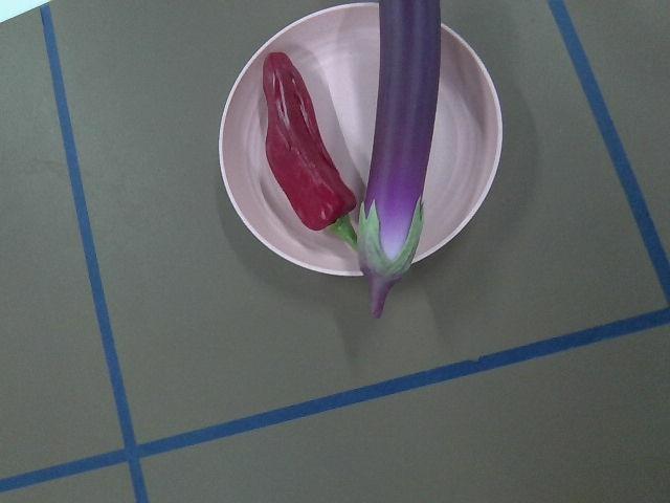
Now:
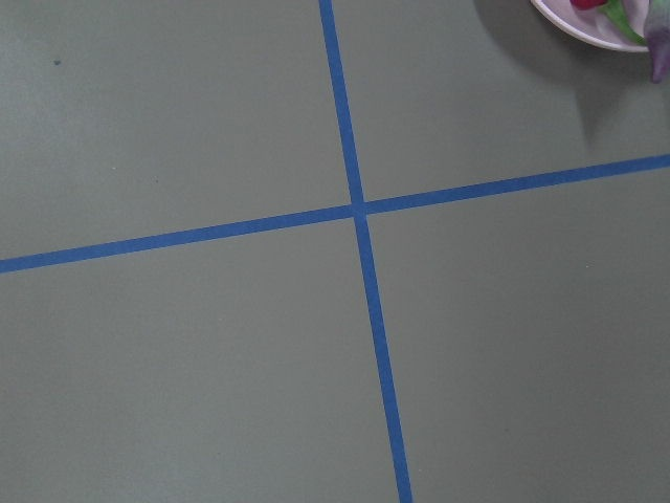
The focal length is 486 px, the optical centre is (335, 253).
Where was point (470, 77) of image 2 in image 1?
[228, 305]
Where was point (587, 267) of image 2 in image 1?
out of view
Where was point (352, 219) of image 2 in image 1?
[126, 464]
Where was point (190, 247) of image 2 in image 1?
out of view
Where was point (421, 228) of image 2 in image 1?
[191, 470]
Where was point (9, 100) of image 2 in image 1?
out of view
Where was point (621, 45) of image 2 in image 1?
[348, 272]
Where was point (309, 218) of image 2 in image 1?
[88, 465]
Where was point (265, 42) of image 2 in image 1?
[43, 292]
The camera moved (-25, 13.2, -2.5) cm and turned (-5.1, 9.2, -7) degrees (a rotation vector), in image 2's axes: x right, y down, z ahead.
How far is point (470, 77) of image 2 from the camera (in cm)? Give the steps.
In image 1: (228, 305)
Lens distortion: small
Without the rotation = (228, 305) rotated by (5.1, -9.2, 7) degrees = (140, 244)
Disparity in x = 140 - 470 = -330 px
Pixels from centre = 140 - 335 = -195 px
Depth = (focal length · move right - pixels from centre · move ahead) / disparity = (486 · (-25) - (-195) · (-2.5)) / (-330) = (-12150 - 487.5) / (-330) = -12637.5 / (-330) = 38.3 cm
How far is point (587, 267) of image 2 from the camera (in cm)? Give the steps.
In image 1: out of view, so can't triangulate
Depth by eye ≈ 37.6 cm
